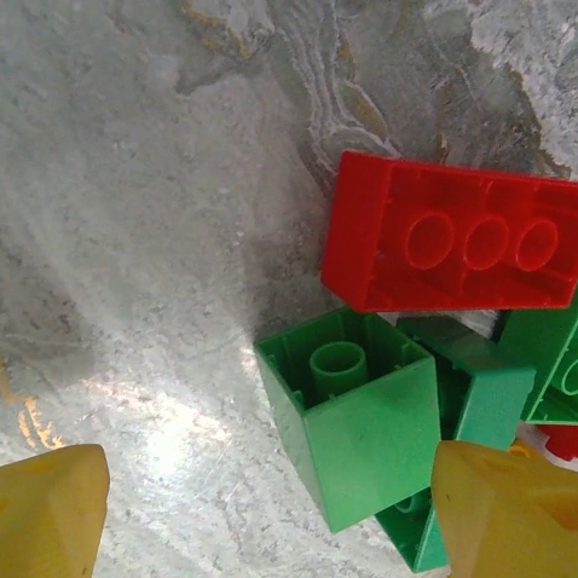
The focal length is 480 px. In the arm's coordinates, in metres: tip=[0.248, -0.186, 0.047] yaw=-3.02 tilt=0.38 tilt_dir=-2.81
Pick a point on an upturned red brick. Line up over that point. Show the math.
Upturned red brick: at (461, 246)
Spot straight below the gripper: (219, 382)
Offset right in the picture: about 0.051 m
Offset up in the picture: about 0.037 m
Picture right, in the arm's axes = (cos(yaw), sin(yaw)) = (cos(-3.02), sin(-3.02)) = (-0.993, -0.121)
Picture up, in the arm's axes = (-sin(yaw), cos(yaw)) = (0.121, -0.993)
Move = offset right * picture right + offset up * picture up = 0.051 * (-0.993, -0.121) + 0.037 * (0.121, -0.993) = (-0.046, -0.043) m
New position = tip + move = (0.248, -0.186) + (-0.046, -0.043) = (0.202, -0.229) m
Length of the move = sqrt((-0.046)^2 + (-0.043)^2) = 0.063 m
Lined up already (within 0.02 m)? 0.063 >= 0.02, so no
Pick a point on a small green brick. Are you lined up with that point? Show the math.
Small green brick: at (358, 412)
Spot straight below the gripper: (219, 382)
Offset right in the picture: about 0.022 m
Offset up in the picture: about 0.006 m (as if seen from straight overhead; perspective puts the point's pixel below the landing spot)
Picture right, in the arm's axes = (cos(yaw), sin(yaw)) = (cos(-3.02), sin(-3.02)) = (-0.993, -0.121)
Picture up, in the arm's axes = (-sin(yaw), cos(yaw)) = (0.121, -0.993)
Move = offset right * picture right + offset up * picture up = 0.022 * (-0.993, -0.121) + 0.006 * (0.121, -0.993) = (-0.021, -0.009) m
New position = tip + move = (0.248, -0.186) + (-0.021, -0.009) = (0.227, -0.195) m
Length of the move = sqrt((-0.021)^2 + (-0.009)^2) = 0.023 m
Lined up (within 0.02 m)? 0.023 >= 0.02, so no
